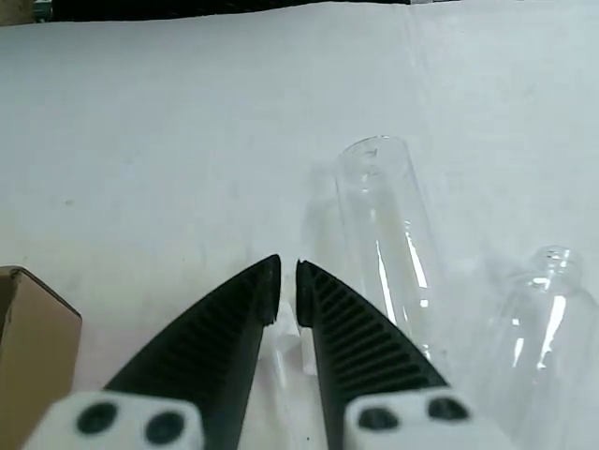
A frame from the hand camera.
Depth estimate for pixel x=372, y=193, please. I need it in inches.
9.2 inches
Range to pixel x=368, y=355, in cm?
9.5 centimetres
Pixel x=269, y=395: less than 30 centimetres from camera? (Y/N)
Y
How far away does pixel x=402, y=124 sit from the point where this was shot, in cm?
26.2 centimetres
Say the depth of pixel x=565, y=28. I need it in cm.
30.2 centimetres
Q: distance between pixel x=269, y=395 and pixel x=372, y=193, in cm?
11.7 centimetres
